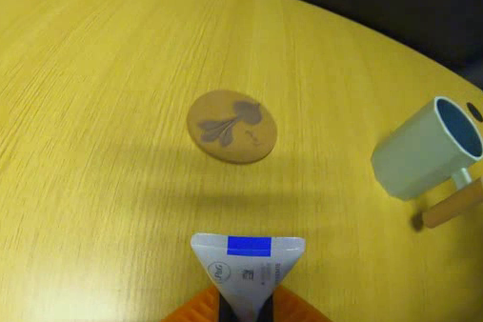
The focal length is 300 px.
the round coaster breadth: 9 centimetres
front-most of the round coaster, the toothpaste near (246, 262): the toothpaste
